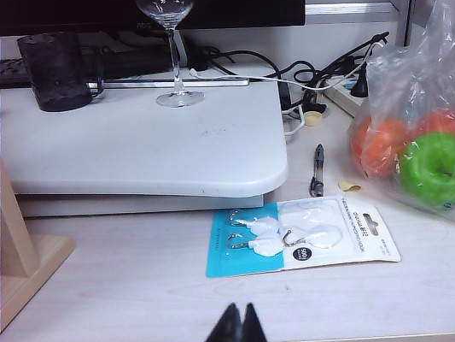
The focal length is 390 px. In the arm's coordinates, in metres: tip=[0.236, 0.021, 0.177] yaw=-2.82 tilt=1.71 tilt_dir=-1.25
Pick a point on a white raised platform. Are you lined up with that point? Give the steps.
White raised platform: at (145, 145)
Going straight down, the gripper lands: below the picture
Error right in the picture ≈ -0.159 m
Error up in the picture ≈ 0.350 m
Picture right, in the arm's axes = (cos(yaw), sin(yaw)) = (cos(-2.82), sin(-2.82)) = (-0.949, -0.316)
Picture up, in the arm's axes = (-sin(yaw), cos(yaw)) = (0.316, -0.949)
Move = error right * picture right + error up * picture up = -0.159 * (-0.949, -0.316) + 0.350 * (0.316, -0.949) = (0.261, -0.282) m
Target = tip + move = (0.236, 0.021) + (0.261, -0.282) = (0.497, -0.261) m
Distance to move = sqrt(0.261^2 + (-0.282)^2) = 0.384 m
Lined up (within 0.02 m)? 0.384 >= 0.02, so no
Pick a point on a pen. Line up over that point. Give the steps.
Pen: at (316, 170)
Going straight down, the gripper lands: below the picture
Error right in the picture ≈ 0.045 m
Error up in the picture ≈ 0.380 m
Picture right, in the arm's axes = (cos(yaw), sin(yaw)) = (cos(-2.82), sin(-2.82)) = (-0.949, -0.316)
Picture up, in the arm's axes = (-sin(yaw), cos(yaw)) = (0.316, -0.949)
Move = error right * picture right + error up * picture up = 0.045 * (-0.949, -0.316) + 0.380 * (0.316, -0.949) = (0.077, -0.375) m
Target = tip + move = (0.236, 0.021) + (0.077, -0.375) = (0.313, -0.354) m
Distance to move = sqrt(0.077^2 + (-0.375)^2) = 0.383 m
Already lined up (within 0.02 m)? 0.383 >= 0.02, so no
